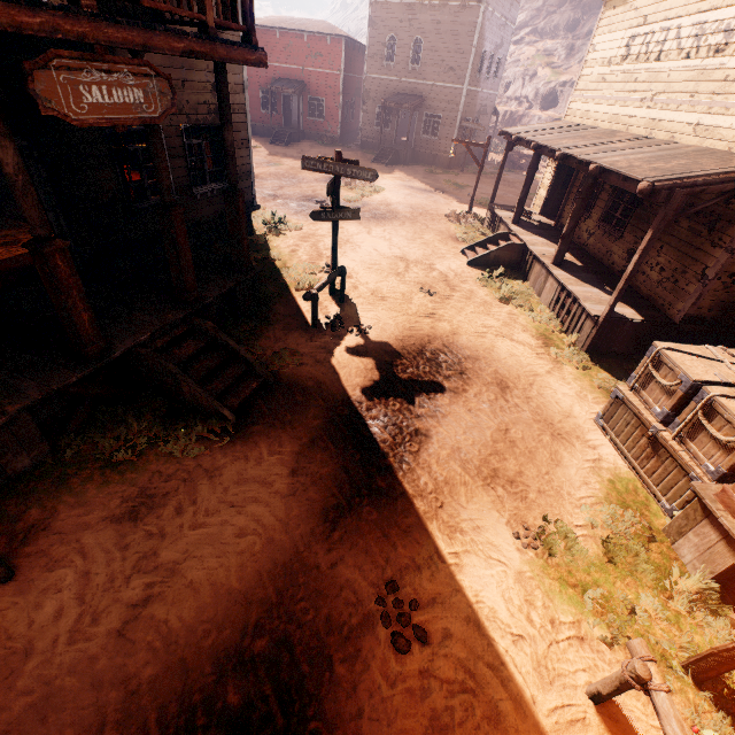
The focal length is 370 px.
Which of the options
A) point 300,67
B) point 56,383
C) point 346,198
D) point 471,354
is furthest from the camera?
point 300,67

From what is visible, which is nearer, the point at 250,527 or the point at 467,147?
the point at 250,527

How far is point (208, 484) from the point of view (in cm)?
508

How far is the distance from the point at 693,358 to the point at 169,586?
776 cm

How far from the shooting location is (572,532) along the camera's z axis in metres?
5.07

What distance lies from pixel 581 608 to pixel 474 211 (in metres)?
18.3

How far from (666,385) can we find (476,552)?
391cm

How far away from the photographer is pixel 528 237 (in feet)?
41.5

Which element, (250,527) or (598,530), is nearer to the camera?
(250,527)

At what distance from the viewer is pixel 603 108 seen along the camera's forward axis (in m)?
11.9

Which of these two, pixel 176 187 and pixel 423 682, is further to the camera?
pixel 176 187

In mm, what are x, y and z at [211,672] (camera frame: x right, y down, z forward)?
(-1493, 2925, 3525)

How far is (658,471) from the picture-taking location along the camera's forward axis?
563 cm

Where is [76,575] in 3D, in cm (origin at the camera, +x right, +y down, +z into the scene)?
(-321, 230, 405)

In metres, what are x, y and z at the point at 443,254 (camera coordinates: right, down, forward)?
(2.78, -4.12, 13.38)

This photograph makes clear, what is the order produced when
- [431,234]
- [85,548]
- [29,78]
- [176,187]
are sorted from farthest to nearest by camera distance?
[431,234] → [176,187] → [85,548] → [29,78]

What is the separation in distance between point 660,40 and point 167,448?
15.2 meters

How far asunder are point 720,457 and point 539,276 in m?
7.56

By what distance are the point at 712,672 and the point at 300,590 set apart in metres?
4.28

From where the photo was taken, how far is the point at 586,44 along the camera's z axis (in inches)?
1732

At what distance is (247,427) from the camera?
596 centimetres

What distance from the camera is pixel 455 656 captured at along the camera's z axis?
12.6 ft

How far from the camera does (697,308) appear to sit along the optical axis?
8.19 meters
